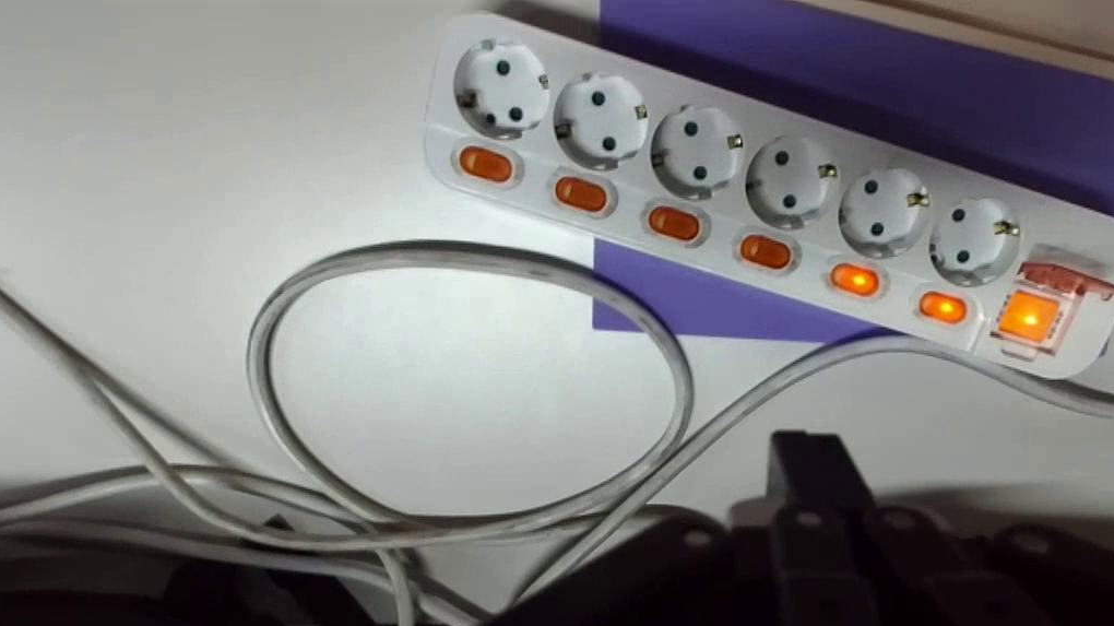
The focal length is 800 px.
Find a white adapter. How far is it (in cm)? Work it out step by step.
Location: (708, 178)
Edges: (748, 285), (803, 116)
Size in the image = sqrt((803 - 748)**2 + (285 - 116)**2) = 178 px
Actual size ~ 7.3 cm
Depth = focal length * actual size / size in the image = 800 * 7.3 / 178 = 32.8 cm
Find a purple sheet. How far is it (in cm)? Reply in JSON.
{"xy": [1047, 127], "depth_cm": 36.7}
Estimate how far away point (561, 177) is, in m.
0.342
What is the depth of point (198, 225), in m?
0.384
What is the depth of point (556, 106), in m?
0.333
